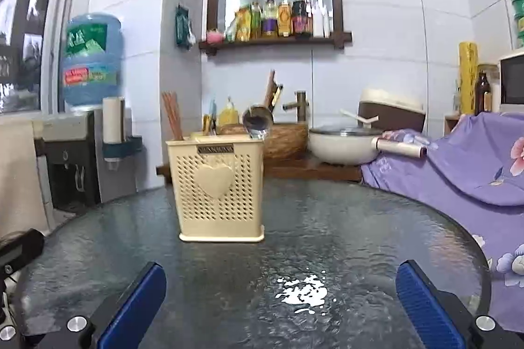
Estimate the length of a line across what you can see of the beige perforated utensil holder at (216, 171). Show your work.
True span: about 13.3 cm
Edges: (173, 189), (261, 188)
Span in pixels = sqrt((261 - 173)^2 + (189 - 188)^2) = 88 px
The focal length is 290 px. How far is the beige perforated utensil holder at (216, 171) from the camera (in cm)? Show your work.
Depth = focal length * true span / span in pixels = 290 * 13.3 / 88 = 43.8 cm
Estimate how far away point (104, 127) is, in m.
0.93
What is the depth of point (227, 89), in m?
1.45
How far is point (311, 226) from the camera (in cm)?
49.4
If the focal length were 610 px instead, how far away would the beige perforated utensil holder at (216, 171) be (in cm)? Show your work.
Depth = focal length * true span / span in pixels = 610 * 13.3 / 88 = 92.2 cm
